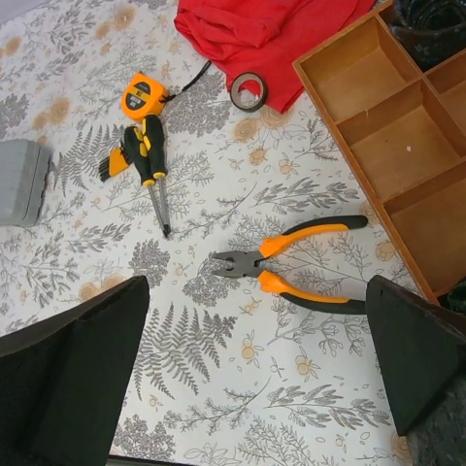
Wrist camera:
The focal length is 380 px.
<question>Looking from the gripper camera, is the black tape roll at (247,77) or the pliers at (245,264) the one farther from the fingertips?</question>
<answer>The black tape roll</answer>
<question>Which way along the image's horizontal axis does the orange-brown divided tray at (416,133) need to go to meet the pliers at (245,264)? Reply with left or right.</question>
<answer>Left</answer>
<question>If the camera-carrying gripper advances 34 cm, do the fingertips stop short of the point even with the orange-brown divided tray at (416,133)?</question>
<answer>No</answer>
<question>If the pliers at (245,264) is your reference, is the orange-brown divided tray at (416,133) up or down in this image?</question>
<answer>Up</answer>
